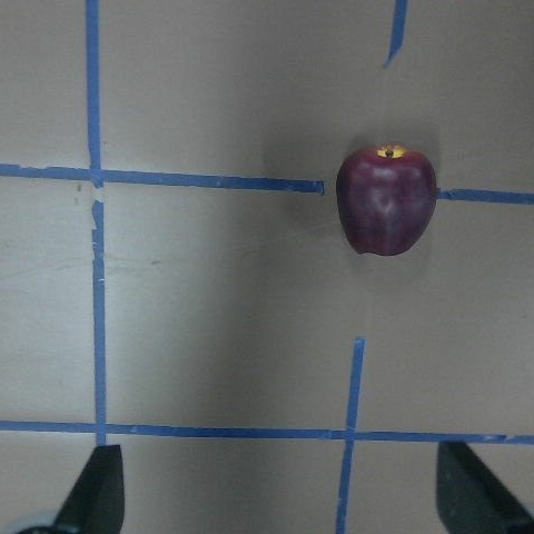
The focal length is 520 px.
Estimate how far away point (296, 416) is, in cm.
49.5
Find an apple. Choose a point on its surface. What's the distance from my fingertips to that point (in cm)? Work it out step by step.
Where the fingertips would meet: at (276, 454), depth ≈ 16.0 cm
Apple: at (385, 188), depth ≈ 38.2 cm
Forward = object depth - fingertip depth = 38.2 - 16.0 = 22.2 cm
Right of the fingertips ≈ 9.8 cm
Down from the fingertips ≈ -11.7 cm
Straight-line distance = √(forward² + right² + down²) = √(22.2² + 9.8² + (-11.7)²) = 26.9 cm
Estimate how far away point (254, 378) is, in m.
0.484
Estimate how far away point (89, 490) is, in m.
0.121
